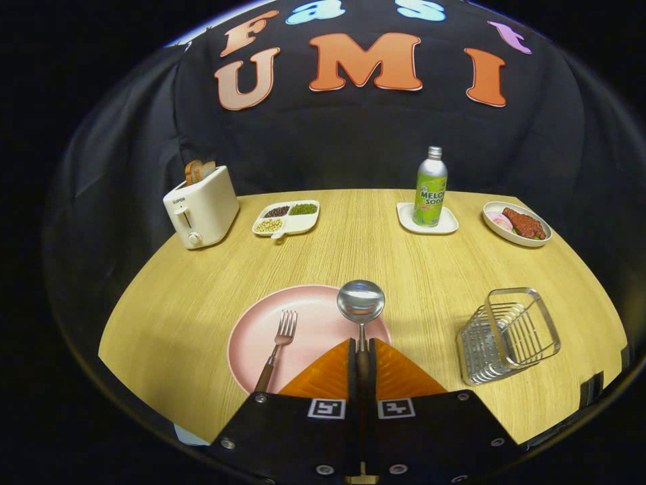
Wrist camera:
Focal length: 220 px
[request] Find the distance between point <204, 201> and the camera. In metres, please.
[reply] 0.430 m.
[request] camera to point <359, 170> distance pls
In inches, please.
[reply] 28.1 in.
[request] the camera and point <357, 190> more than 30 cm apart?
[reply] Yes.
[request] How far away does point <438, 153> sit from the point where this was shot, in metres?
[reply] 0.341 m.
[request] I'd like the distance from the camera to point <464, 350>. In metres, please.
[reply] 0.177 m.
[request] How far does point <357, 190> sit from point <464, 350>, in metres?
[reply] 0.594 m.
